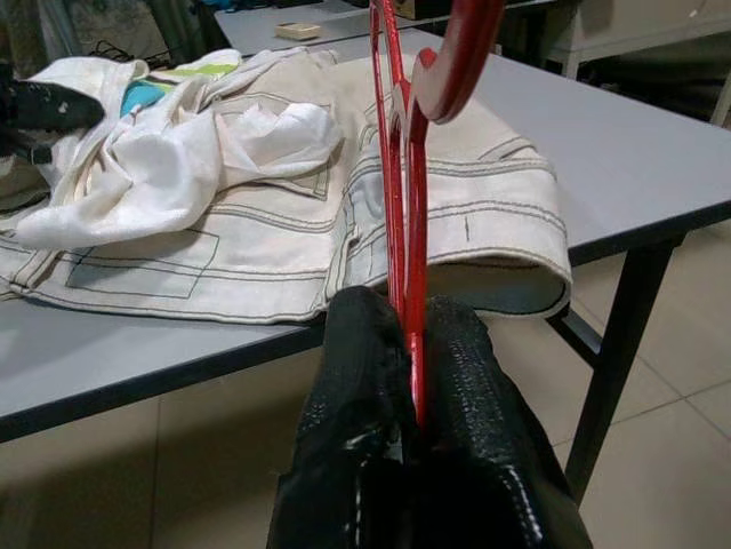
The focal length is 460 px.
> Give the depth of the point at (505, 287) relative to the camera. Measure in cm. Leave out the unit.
22.5
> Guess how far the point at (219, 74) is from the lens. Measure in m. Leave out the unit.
0.577
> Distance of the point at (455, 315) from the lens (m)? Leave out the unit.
0.078
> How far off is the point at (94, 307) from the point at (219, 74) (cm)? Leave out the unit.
41.6
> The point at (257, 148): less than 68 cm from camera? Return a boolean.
true
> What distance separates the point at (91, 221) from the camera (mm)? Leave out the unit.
258
